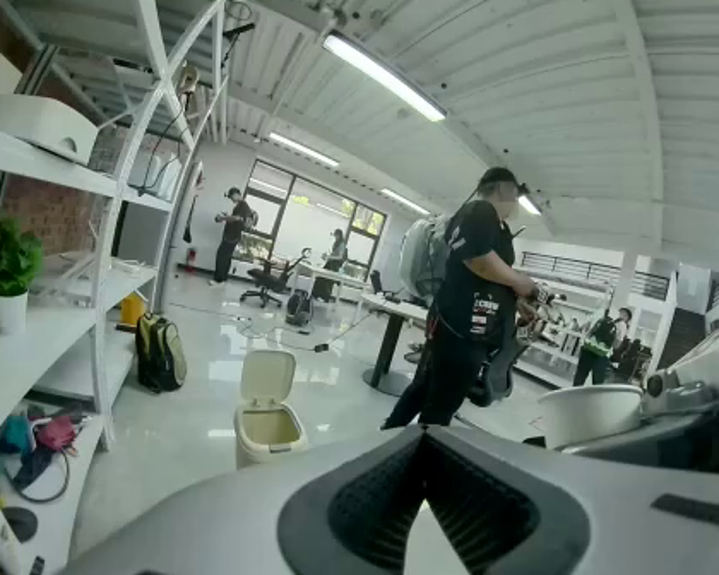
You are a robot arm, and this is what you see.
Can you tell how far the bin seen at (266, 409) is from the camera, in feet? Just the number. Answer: 3.0
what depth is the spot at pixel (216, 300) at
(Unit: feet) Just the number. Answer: 11.3
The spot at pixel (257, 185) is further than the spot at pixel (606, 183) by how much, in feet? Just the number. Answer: 10.2
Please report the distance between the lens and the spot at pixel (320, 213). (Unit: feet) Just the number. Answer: 17.3
